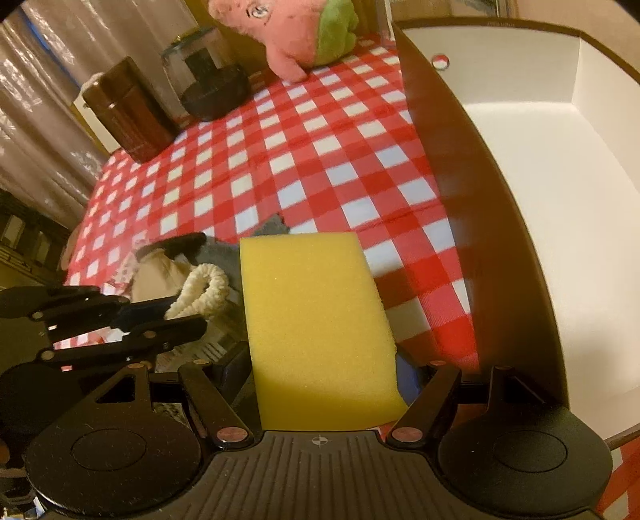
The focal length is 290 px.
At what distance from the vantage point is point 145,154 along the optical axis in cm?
44.4

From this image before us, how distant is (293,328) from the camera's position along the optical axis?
0.125 m

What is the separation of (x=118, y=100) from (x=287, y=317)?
0.493m

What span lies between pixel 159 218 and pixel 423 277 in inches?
13.08

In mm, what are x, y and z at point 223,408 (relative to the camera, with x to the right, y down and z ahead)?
(-24, 33, 67)

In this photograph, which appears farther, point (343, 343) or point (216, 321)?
point (216, 321)

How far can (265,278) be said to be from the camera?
138 millimetres

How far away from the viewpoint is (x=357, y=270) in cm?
14.2

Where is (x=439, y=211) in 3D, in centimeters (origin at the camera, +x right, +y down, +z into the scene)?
(10.2, -5.4, 23.2)

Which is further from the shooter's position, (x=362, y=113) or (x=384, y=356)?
(x=362, y=113)

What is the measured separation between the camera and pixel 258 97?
430 mm

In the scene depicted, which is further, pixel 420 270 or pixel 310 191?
pixel 310 191

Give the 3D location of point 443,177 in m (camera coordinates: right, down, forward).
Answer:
(0.097, -0.077, 0.210)

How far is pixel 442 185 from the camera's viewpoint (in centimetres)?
21.8

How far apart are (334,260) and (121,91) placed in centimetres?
48.3

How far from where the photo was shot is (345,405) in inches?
4.29

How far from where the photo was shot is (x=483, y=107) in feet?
0.884

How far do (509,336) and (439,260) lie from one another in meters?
0.111

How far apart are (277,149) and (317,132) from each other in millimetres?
52

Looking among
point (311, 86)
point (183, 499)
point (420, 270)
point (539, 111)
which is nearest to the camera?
point (183, 499)

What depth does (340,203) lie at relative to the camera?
267 mm

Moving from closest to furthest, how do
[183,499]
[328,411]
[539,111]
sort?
1. [183,499]
2. [328,411]
3. [539,111]
